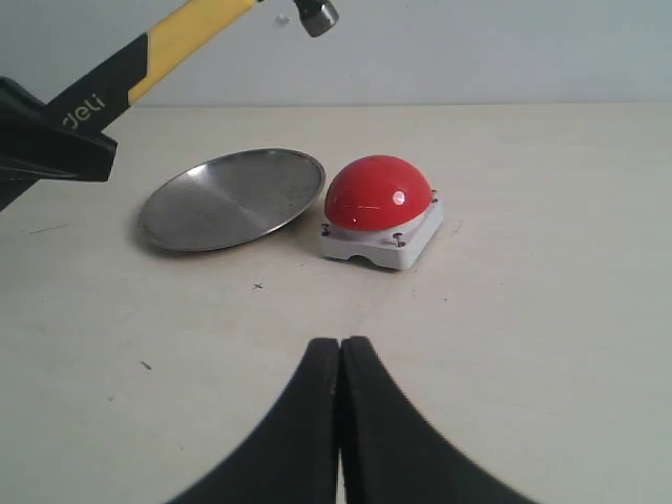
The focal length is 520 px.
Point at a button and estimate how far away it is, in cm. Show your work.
Pixel: (377, 194)
Endpoints: (325, 200), (441, 221)
Apparent span = √((441 - 325)² + (221 - 200)²) = 118 px
True span ≈ 10.3 cm
Distance from the camera = focal length · true span / apparent span = 520 · 10.3 / 118 = 45.4 cm
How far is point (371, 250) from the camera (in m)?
0.421
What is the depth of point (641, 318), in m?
0.344
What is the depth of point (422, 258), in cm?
43.6
